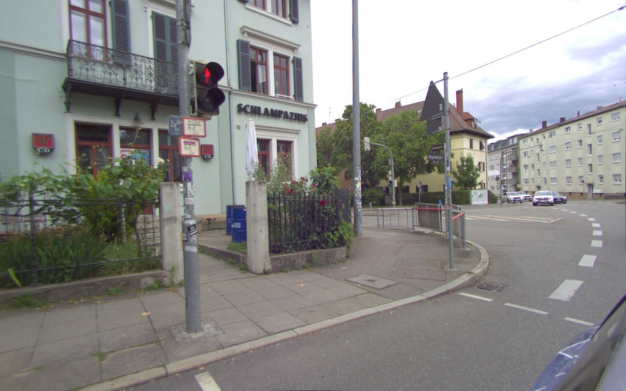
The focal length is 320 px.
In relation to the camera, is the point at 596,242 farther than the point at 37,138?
Yes

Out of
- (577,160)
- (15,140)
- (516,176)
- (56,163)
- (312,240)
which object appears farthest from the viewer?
(516,176)

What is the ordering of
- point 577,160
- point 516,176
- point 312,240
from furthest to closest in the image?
point 516,176 > point 577,160 > point 312,240

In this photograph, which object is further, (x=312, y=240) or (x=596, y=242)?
(x=596, y=242)

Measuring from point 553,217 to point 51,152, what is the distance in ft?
70.4

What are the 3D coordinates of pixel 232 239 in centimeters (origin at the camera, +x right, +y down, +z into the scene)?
(-176, 107, 750)

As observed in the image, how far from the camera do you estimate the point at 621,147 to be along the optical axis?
45.0 meters

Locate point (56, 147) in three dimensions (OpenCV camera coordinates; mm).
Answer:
(-6608, -1126, 8495)

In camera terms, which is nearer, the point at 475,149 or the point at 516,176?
the point at 475,149

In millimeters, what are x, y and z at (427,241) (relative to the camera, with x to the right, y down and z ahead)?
(3589, 1463, 9784)

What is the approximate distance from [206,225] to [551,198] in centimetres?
3491

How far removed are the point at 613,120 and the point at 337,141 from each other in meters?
39.9

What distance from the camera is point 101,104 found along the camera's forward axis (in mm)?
9161

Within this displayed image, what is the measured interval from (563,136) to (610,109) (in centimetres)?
1155

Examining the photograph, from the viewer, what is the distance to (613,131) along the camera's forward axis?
152 ft

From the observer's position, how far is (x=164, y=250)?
8037 millimetres

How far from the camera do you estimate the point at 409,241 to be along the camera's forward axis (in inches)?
389

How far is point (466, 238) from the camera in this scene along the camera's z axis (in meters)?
10.4

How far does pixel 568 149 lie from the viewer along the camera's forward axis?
56.7m

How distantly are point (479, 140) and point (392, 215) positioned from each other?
27096 mm

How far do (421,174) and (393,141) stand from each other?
38.7 ft

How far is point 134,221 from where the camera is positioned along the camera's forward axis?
5369 mm

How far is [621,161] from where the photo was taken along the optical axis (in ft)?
148
